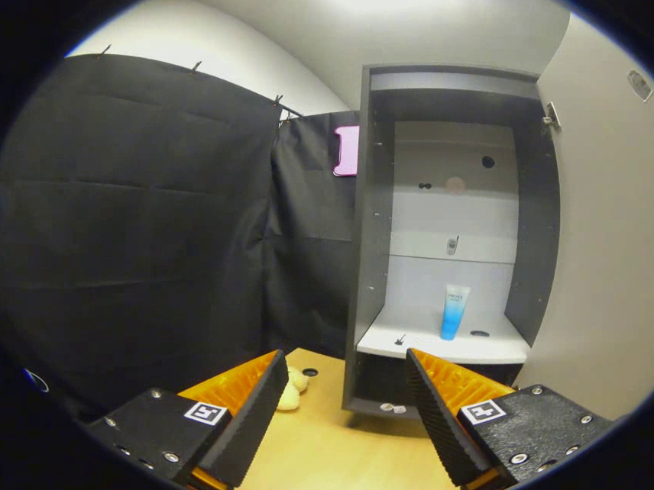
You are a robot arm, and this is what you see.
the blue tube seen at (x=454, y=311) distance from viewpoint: 0.430 metres
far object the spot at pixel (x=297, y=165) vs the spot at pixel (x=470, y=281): the spot at pixel (x=297, y=165)
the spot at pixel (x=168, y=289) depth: 0.742 metres
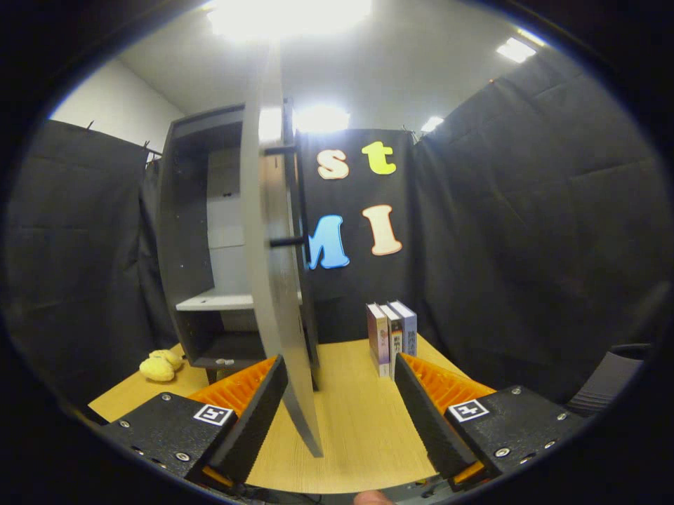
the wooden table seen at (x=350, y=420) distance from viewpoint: 0.383 metres
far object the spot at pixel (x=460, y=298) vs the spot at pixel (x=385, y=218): the spot at pixel (x=385, y=218)
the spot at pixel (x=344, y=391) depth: 0.512 metres
